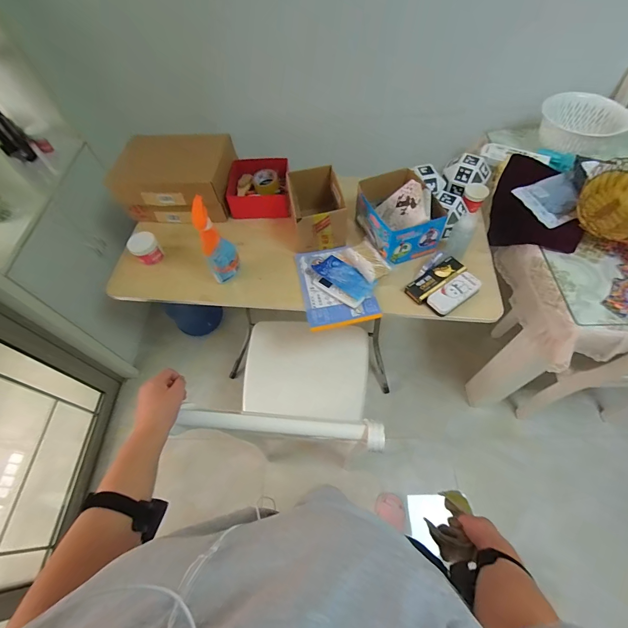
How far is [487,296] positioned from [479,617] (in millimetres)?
801

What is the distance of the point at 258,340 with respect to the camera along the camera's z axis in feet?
4.36

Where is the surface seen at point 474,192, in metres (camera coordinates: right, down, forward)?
(0.531, -0.401, 1.084)

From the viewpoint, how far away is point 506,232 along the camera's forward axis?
1.17m

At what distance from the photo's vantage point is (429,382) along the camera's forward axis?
151.1cm

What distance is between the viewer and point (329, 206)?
1.16m

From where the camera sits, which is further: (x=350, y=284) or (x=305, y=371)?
(x=305, y=371)

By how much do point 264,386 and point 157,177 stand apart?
95.4 centimetres

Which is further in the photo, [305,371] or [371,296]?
[305,371]

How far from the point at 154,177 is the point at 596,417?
215.4cm

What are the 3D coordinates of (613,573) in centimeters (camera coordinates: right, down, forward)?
(115.9, 100.5, 126.9)

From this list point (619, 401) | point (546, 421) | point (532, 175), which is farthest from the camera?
point (546, 421)

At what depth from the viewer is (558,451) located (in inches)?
62.00

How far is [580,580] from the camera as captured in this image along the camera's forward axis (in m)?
1.32

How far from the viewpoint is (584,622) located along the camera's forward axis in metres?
1.26

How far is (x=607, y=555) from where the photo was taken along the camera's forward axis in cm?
129.8

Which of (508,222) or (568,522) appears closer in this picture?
(508,222)

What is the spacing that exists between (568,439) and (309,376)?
4.185 ft

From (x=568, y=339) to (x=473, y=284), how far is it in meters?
0.26

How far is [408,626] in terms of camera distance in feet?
0.63

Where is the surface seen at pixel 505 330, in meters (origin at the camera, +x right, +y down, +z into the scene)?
(0.912, 0.079, 1.564)

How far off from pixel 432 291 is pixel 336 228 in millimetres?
342

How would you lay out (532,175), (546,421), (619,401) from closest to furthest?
(532,175) → (619,401) → (546,421)
